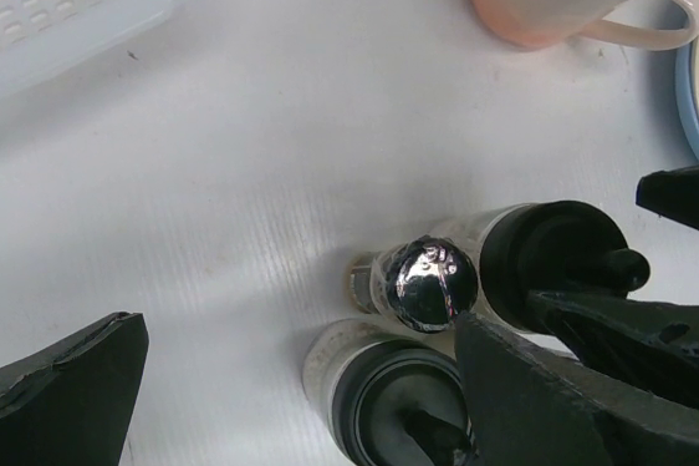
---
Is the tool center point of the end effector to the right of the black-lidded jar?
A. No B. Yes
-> A
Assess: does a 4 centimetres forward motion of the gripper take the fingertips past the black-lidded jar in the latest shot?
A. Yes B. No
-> A
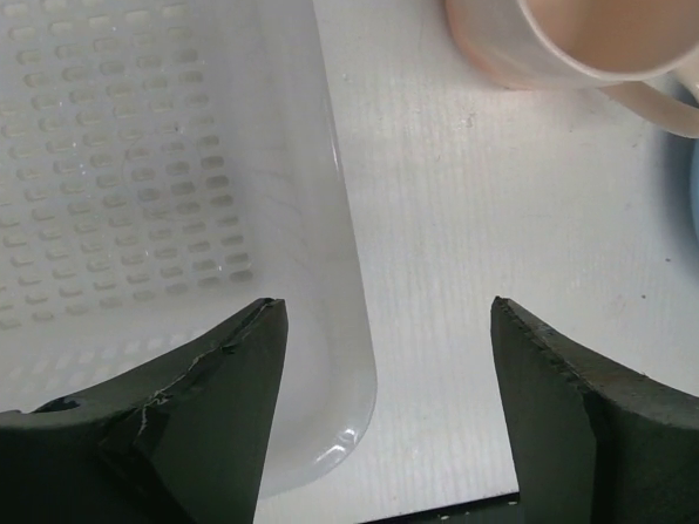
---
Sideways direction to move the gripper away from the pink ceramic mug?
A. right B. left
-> B
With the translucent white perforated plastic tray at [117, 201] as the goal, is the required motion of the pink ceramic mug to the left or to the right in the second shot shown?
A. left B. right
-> A
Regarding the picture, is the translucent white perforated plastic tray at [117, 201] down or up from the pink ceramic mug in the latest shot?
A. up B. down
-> B
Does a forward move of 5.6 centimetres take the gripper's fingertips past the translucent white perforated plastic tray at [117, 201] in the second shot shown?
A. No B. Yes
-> A
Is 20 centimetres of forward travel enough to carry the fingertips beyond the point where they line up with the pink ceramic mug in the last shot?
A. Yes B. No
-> A
